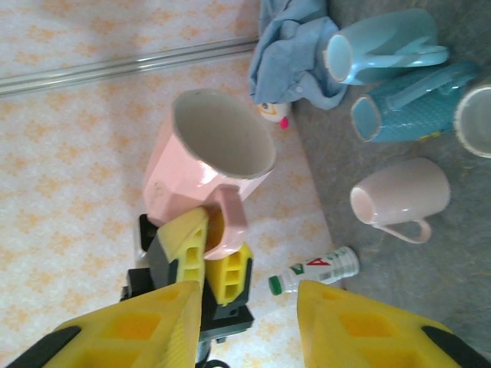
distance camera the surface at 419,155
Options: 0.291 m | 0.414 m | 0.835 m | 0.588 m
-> 0.414 m
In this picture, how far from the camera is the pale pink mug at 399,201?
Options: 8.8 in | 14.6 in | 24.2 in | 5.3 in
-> 14.6 in
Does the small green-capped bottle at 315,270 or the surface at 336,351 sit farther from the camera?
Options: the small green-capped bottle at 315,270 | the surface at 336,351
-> the small green-capped bottle at 315,270
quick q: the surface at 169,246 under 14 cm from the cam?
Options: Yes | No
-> No
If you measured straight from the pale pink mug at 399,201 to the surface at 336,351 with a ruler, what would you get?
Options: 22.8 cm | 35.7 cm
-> 35.7 cm
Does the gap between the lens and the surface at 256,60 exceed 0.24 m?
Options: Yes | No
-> Yes
